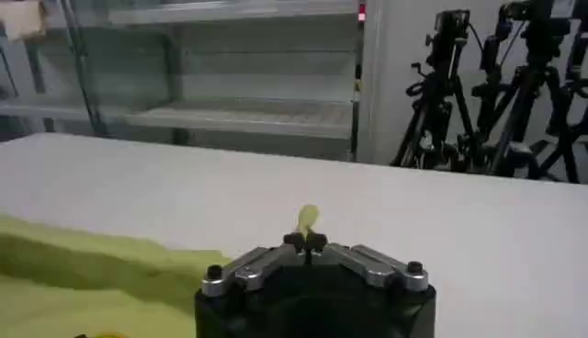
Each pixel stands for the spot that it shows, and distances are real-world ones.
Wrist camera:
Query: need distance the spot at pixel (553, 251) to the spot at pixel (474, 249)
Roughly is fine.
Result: 8 cm
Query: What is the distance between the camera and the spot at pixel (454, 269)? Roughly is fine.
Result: 28 cm
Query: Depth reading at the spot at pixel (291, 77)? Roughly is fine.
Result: 131 cm
